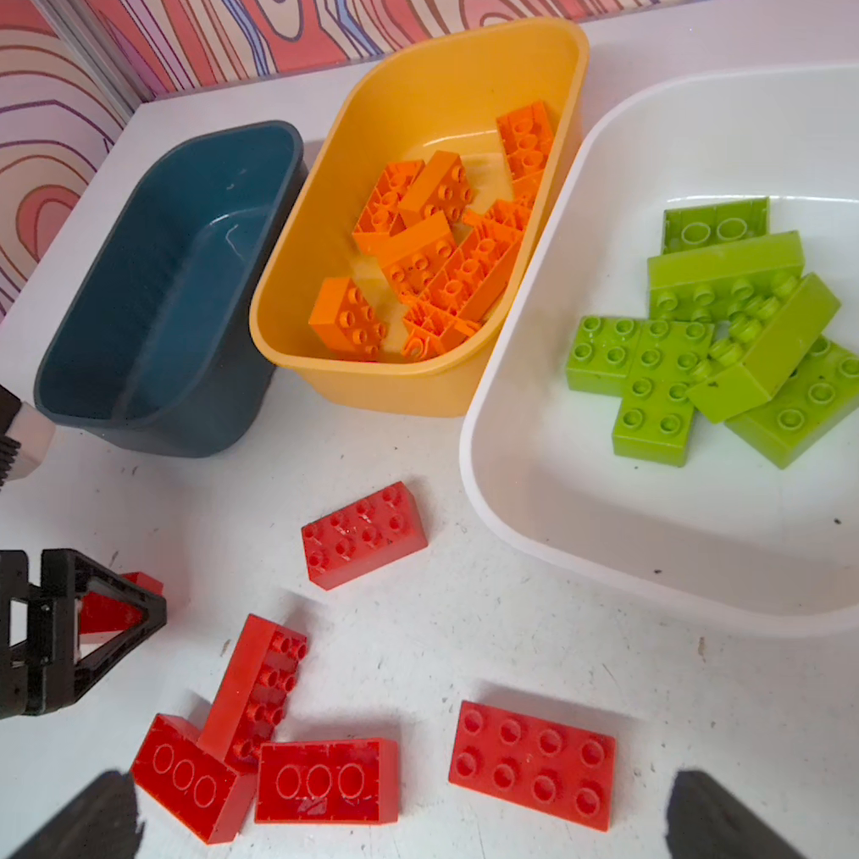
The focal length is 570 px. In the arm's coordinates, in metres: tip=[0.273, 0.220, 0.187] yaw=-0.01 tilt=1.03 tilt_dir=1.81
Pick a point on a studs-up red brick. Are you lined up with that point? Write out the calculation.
Studs-up red brick: at (534, 764)
Where the gripper would land, going straight down: (544, 810)
Offset right in the picture ~ -0.002 m
Offset up in the picture ~ 0.015 m
Picture right, in the arm's axes = (cos(yaw), sin(yaw)) = (cos(-0.01), sin(-0.01)) = (1.000, -0.010)
Picture up, in the arm's axes = (-sin(yaw), cos(yaw)) = (0.010, 1.000)
Move = offset right * picture right + offset up * picture up = -0.002 * (1.000, -0.010) + 0.015 * (0.010, 1.000) = (-0.002, 0.015) m
Target = tip + move = (0.273, 0.220) + (-0.002, 0.015) = (0.271, 0.235) m
Length of the move = sqrt((-0.002)**2 + 0.015**2) = 0.015 m
Lined up (within 0.02 m)? 0.015 < 0.02, so yes
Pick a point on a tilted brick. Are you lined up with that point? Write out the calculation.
Tilted brick: at (256, 690)
Where the gripper would land, going straight down: (544, 810)
Offset right in the picture ~ -0.133 m
Offset up in the picture ~ 0.051 m
Picture right, in the arm's axes = (cos(yaw), sin(yaw)) = (cos(-0.01), sin(-0.01)) = (1.000, -0.010)
Picture up, in the arm's axes = (-sin(yaw), cos(yaw)) = (0.010, 1.000)
Move = offset right * picture right + offset up * picture up = -0.133 * (1.000, -0.010) + 0.051 * (0.010, 1.000) = (-0.132, 0.052) m
Target = tip + move = (0.273, 0.220) + (-0.132, 0.052) = (0.141, 0.272) m
Length of the move = sqrt((-0.132)**2 + 0.052**2) = 0.142 m
Lined up (within 0.02 m)? 0.142 >= 0.02, so no
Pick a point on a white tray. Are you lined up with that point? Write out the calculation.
White tray: at (759, 544)
Where the gripper would land, going straight down: (544, 810)
Offset right in the picture ~ 0.102 m
Offset up in the picture ~ 0.092 m
Picture right, in the arm's axes = (cos(yaw), sin(yaw)) = (cos(-0.01), sin(-0.01)) = (1.000, -0.010)
Picture up, in the arm's axes = (-sin(yaw), cos(yaw)) = (0.010, 1.000)
Move = offset right * picture right + offset up * picture up = 0.102 * (1.000, -0.010) + 0.092 * (0.010, 1.000) = (0.103, 0.091) m
Target = tip + move = (0.273, 0.220) + (0.103, 0.091) = (0.376, 0.311) m
Length of the move = sqrt(0.103**2 + 0.091**2) = 0.137 m
Lined up (within 0.02 m)? 0.137 >= 0.02, so no
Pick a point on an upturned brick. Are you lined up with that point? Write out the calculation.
Upturned brick: at (190, 777)
Where the gripper would land, going straight down: (544, 810)
Offset right in the picture ~ -0.172 m
Offset up in the picture ~ 0.016 m
Picture right, in the arm's axes = (cos(yaw), sin(yaw)) = (cos(-0.01), sin(-0.01)) = (1.000, -0.010)
Picture up, in the arm's axes = (-sin(yaw), cos(yaw)) = (0.010, 1.000)
Move = offset right * picture right + offset up * picture up = -0.172 * (1.000, -0.010) + 0.016 * (0.010, 1.000) = (-0.172, 0.018) m
Target = tip + move = (0.273, 0.220) + (-0.172, 0.018) = (0.101, 0.238) m
Length of the move = sqrt((-0.172)**2 + 0.018**2) = 0.173 m
Lined up (within 0.02 m)? 0.173 >= 0.02, so no
